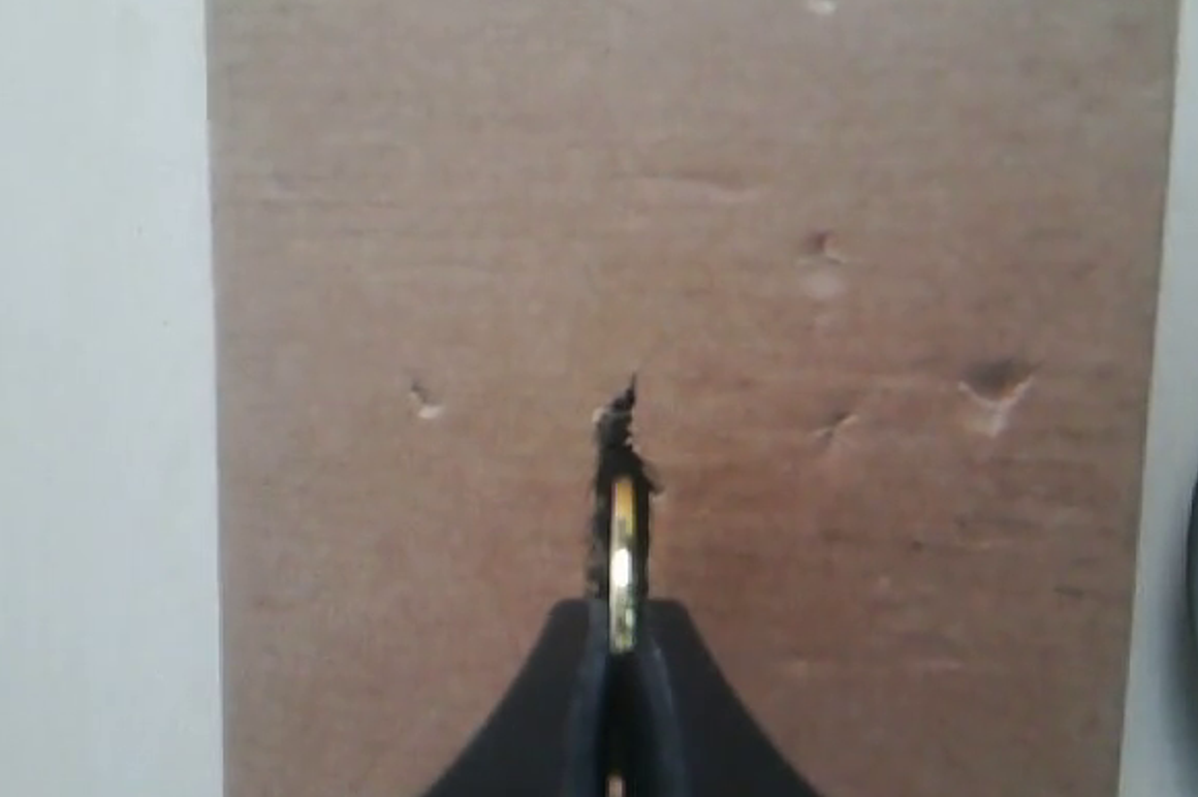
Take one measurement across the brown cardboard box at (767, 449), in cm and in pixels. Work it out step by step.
True span ≈ 13.1 cm
Endpoints: (222, 449), (1141, 449)
Apparent span = 1141 - 222 = 919 px
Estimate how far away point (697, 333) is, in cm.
13.7
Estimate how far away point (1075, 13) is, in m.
0.120
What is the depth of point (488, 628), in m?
0.151
